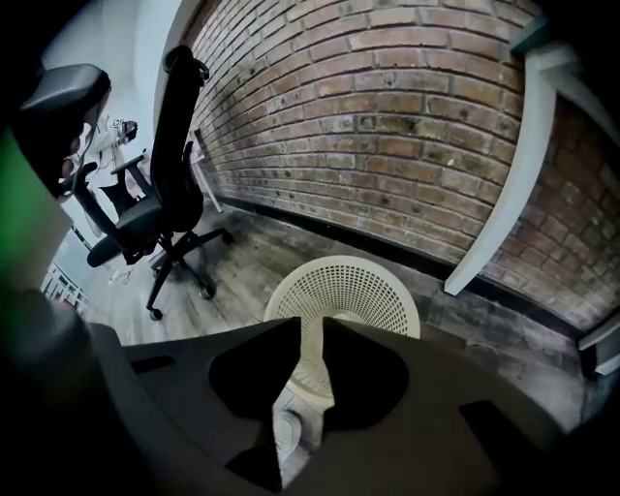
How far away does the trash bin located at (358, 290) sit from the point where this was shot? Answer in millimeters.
335 mm
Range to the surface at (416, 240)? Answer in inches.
18.0 in
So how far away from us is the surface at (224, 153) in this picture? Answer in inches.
31.6 in
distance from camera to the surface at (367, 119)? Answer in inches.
12.1 in
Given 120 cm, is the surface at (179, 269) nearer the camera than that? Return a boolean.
True
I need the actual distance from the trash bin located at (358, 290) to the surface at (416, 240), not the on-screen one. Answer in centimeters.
31.1 cm
